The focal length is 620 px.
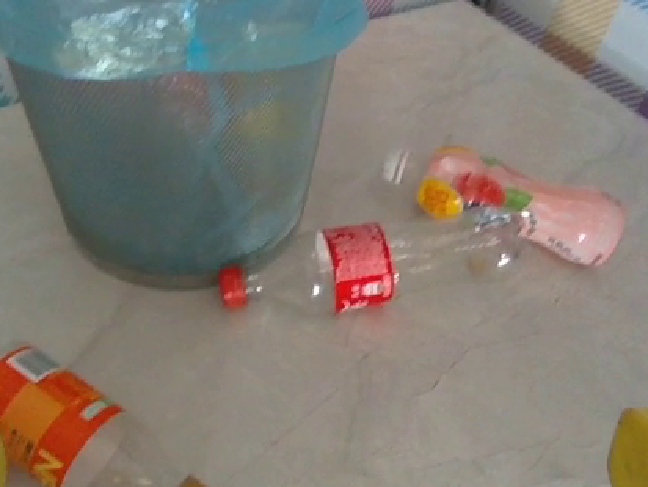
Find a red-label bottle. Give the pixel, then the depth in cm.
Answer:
(358,267), 45.7 cm

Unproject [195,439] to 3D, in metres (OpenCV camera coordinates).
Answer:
(-0.085, 0.128, 0.408)

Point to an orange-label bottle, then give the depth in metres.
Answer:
(43,415), 0.345 metres

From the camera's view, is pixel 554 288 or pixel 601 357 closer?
pixel 601 357

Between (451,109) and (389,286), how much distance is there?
1.022 feet

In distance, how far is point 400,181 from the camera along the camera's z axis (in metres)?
0.56

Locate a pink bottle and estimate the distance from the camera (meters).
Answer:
(556, 220), 0.519 meters

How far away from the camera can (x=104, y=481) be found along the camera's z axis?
1.173 feet

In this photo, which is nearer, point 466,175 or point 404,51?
point 466,175

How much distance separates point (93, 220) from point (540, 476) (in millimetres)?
357

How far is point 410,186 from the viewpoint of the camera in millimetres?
600

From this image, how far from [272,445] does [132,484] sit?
91 mm

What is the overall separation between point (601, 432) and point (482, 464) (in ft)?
0.31

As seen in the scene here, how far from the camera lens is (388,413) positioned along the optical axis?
0.44 metres

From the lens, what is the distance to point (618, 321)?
516 millimetres

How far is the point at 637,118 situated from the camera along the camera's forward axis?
726 millimetres

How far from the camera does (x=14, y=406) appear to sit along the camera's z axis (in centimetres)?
34.7

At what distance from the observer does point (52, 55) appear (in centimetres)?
28.8

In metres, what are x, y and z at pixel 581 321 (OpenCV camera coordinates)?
(0.209, 0.063, 0.512)
